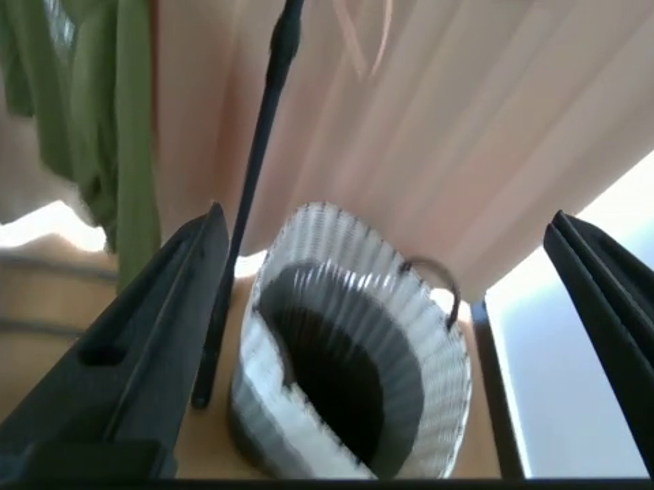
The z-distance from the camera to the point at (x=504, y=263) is 48.0 inches.
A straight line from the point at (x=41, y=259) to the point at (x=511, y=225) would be 43.8 inches long.
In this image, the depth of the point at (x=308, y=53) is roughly 31.5 inches.
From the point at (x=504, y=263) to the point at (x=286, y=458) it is 31.7 inches.
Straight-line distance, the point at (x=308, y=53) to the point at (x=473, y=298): 35.5 inches.
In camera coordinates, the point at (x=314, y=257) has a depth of 37.3 inches.
